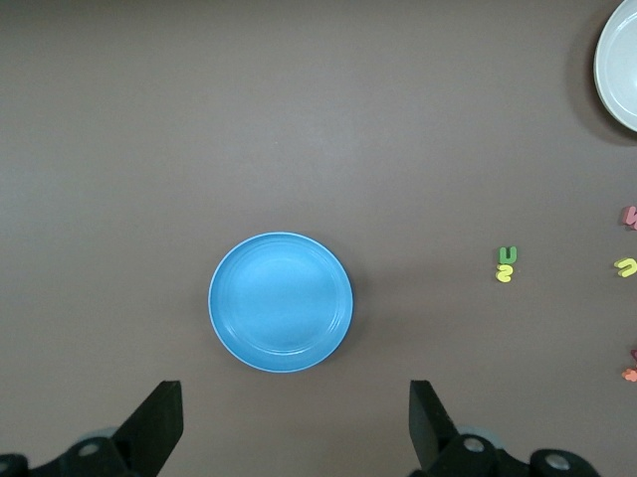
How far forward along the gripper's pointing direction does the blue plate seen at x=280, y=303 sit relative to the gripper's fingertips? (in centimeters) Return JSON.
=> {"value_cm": 38}
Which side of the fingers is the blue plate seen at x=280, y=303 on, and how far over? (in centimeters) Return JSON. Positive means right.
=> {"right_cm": -5}
